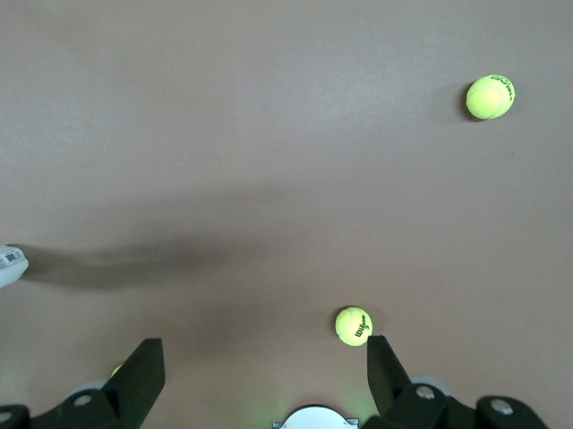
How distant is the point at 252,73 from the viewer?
0.584m

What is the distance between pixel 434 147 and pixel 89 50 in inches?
24.27

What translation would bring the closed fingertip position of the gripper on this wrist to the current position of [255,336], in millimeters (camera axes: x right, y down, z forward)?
(-55, 185, 536)

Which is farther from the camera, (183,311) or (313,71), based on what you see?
(183,311)

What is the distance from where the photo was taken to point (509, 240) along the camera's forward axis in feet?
2.089

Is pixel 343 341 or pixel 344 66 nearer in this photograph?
pixel 344 66

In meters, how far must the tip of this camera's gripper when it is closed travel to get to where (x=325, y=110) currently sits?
0.499

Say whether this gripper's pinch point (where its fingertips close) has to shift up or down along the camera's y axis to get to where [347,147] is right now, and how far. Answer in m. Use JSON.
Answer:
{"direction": "up", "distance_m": 0.181}

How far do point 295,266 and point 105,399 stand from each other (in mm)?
562

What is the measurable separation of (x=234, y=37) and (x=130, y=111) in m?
0.222

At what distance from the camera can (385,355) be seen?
5.19 inches

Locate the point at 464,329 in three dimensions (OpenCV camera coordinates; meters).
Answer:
(0.349, 0.225, 0.682)

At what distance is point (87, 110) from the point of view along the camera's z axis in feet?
1.991

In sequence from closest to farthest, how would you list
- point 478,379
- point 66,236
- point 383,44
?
point 383,44
point 66,236
point 478,379

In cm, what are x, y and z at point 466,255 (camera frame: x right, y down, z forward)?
(33.5, 7.4, 64.6)

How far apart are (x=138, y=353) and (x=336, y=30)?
56.7 cm

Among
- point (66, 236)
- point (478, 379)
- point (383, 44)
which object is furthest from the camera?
point (478, 379)

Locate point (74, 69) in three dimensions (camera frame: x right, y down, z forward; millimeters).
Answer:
(-368, -253, 591)

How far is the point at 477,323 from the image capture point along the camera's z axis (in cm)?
67.8

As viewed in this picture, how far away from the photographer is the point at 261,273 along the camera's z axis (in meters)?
0.667

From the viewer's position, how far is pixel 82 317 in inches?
27.66

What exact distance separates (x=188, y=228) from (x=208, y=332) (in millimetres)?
222

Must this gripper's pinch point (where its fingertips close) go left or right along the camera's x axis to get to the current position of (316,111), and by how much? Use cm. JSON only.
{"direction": "right", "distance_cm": 5.9}

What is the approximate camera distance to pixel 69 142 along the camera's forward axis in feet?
2.037

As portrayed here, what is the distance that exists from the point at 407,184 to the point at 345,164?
118 millimetres

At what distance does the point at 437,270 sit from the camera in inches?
25.77

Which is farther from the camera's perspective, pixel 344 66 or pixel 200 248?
pixel 200 248
